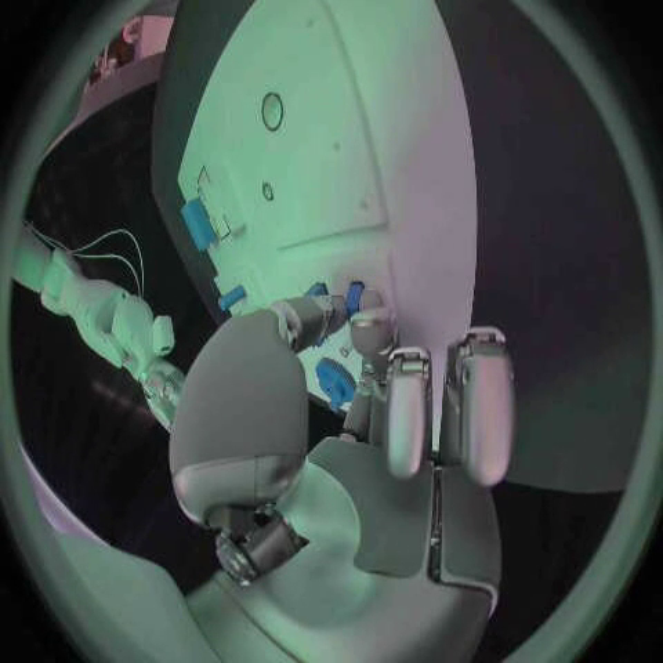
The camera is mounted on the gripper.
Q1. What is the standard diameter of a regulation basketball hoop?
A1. A regulation basketball hoop has an inner diameter of 18 inches, or about 46 centimetres.

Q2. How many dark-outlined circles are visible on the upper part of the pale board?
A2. There are two dark-outlined circles on the upper part of the board.

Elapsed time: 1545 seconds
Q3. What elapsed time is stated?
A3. The stated elapsed time is 1545 seconds.

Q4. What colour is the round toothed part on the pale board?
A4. Blue.

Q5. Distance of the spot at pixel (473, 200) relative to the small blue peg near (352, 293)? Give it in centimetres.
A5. 9 centimetres.

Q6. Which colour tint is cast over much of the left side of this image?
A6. A green tint.

